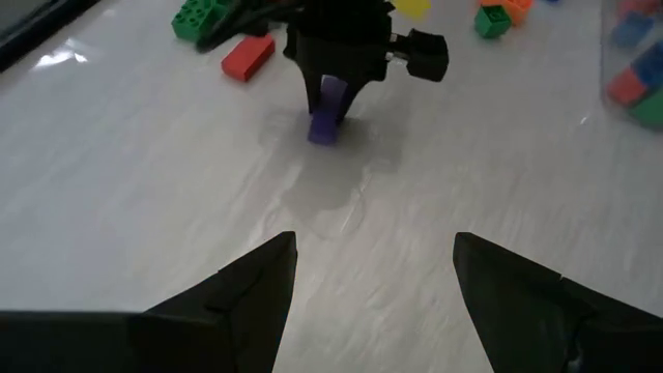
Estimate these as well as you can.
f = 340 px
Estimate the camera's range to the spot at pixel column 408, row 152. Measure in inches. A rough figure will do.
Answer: 13 inches.
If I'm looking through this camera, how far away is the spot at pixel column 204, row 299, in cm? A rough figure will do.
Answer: 6 centimetres.
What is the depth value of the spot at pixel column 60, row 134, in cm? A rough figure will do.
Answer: 32 centimetres.
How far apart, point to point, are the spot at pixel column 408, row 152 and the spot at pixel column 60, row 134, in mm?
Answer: 339 millimetres.
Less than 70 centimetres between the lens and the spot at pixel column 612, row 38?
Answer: Yes.
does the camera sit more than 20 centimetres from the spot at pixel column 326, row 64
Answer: Yes.
